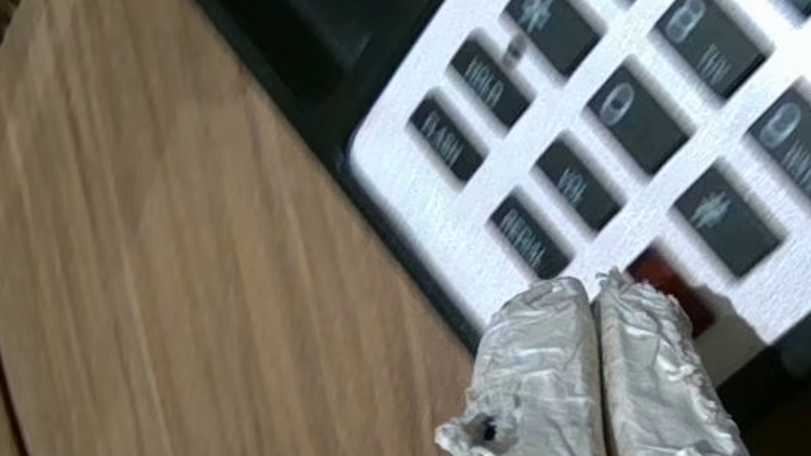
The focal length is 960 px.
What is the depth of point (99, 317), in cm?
23.9
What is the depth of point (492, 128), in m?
0.144
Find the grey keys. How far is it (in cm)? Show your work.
Position in the image: (712, 59)
Edges: (674, 4), (743, 79)
Span in the image = √((743 − 674)² + (79 − 4)²) = 102 px
True span ≈ 1.4 cm
Distance = focal length × true span / span in the image = 960 × 1.4 / 102 = 13.2 cm
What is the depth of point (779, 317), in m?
0.130
